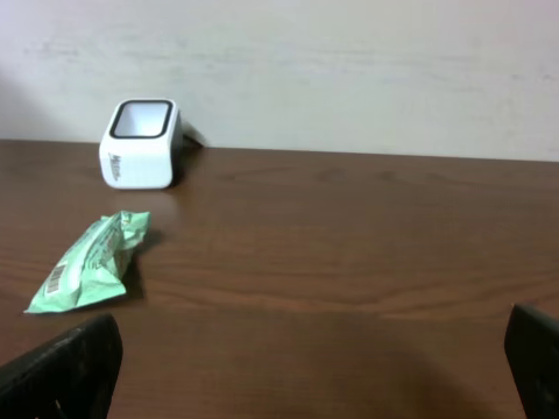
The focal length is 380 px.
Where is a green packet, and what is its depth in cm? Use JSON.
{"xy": [83, 281], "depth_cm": 29.8}
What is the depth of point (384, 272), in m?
0.359
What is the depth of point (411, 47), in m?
0.510
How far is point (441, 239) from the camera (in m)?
0.406
